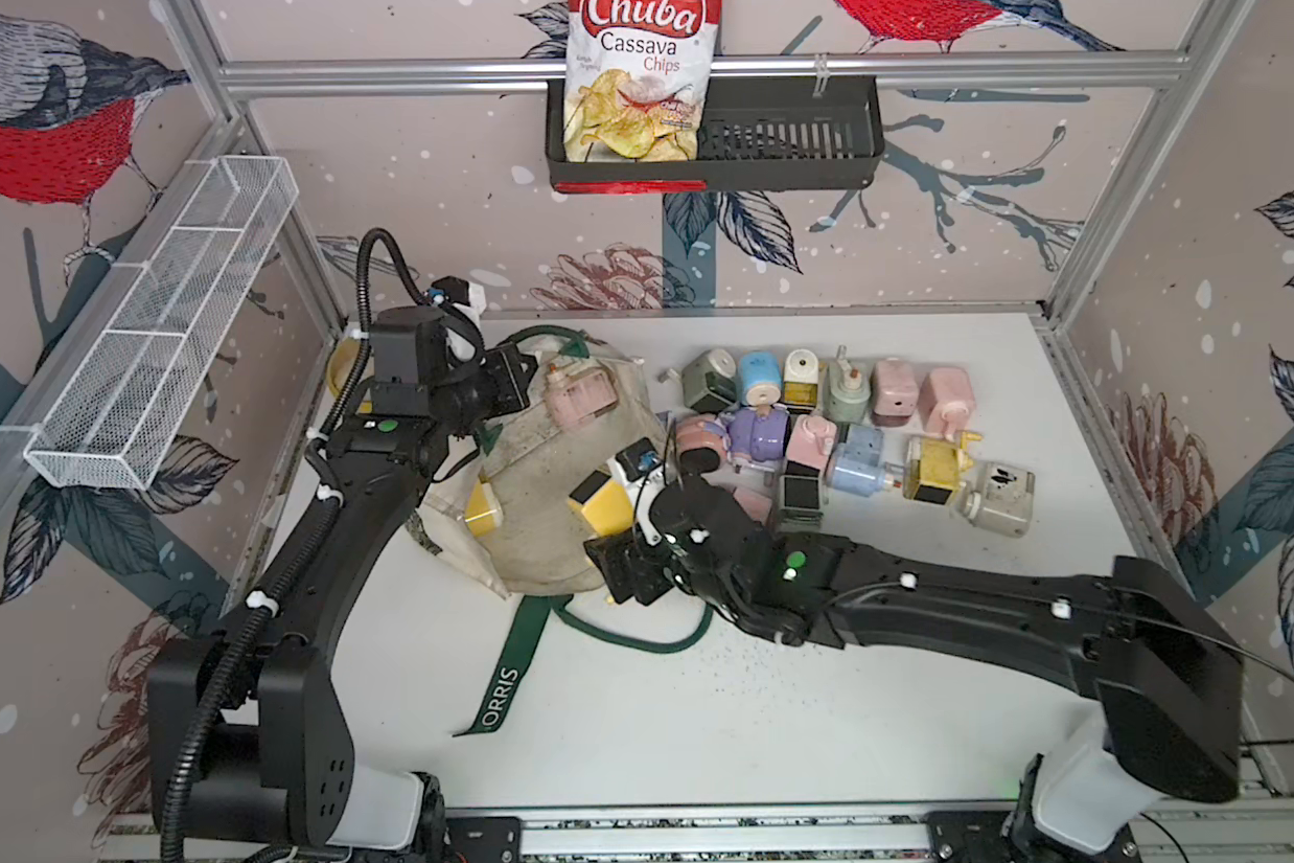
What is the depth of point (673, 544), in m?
0.608
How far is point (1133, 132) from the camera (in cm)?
102.7
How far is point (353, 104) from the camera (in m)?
1.004
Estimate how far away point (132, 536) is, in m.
0.817
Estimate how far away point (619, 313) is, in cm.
127.2
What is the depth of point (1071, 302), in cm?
123.2
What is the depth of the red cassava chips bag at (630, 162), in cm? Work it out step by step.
Edges: (564, 162), (696, 162)
Physical span ≈ 15.8 cm
Apparent span = 696 − 564 = 132 px
Focal length ≈ 760 px
Distance = focal length × physical span ÷ apparent span = 760 × 15.8 ÷ 132 = 91.0 cm
